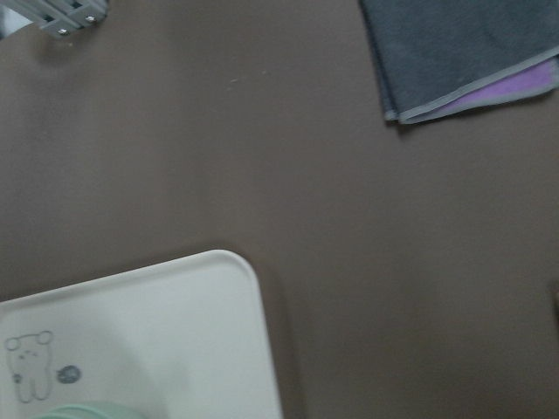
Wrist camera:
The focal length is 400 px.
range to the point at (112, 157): 38.1 centimetres
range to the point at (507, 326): 27.1 centimetres
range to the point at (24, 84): 42.4 centimetres
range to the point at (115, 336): 36.0 centimetres
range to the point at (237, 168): 34.1 centimetres
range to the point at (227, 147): 34.5 centimetres
